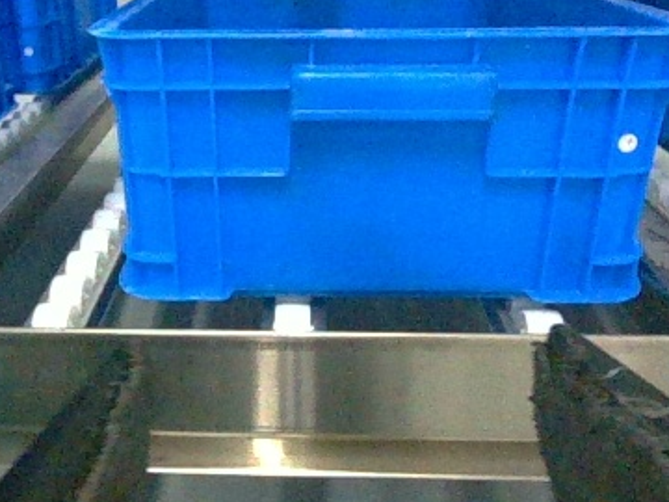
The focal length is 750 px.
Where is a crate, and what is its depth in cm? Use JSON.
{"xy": [394, 116], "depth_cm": 38.5}
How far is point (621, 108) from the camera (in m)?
0.39
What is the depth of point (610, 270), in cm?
43.9
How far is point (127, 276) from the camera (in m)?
0.46
